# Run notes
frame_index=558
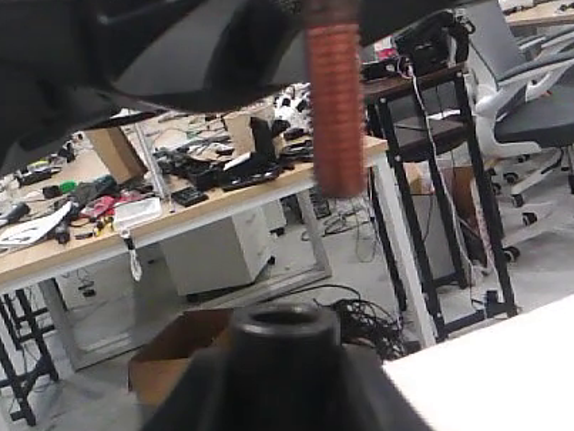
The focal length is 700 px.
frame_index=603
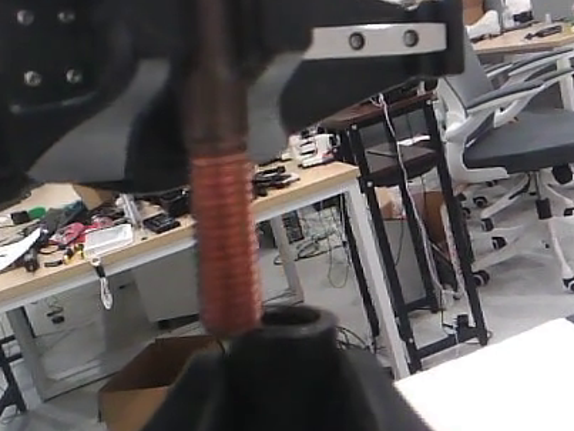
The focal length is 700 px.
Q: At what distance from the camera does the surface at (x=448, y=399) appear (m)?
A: 0.72 meters.
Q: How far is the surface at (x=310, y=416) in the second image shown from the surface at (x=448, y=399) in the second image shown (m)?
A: 0.65 meters.
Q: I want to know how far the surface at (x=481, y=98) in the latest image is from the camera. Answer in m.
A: 2.53 meters.
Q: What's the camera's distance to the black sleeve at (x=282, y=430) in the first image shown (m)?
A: 0.11 meters.
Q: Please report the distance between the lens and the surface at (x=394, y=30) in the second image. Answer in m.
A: 0.17 meters.
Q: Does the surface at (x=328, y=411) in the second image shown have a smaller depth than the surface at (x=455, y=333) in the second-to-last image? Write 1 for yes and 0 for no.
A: 1
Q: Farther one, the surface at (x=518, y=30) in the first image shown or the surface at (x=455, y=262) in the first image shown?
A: The surface at (x=518, y=30) in the first image shown.
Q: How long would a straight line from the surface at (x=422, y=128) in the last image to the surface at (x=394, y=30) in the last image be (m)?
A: 2.20 meters.
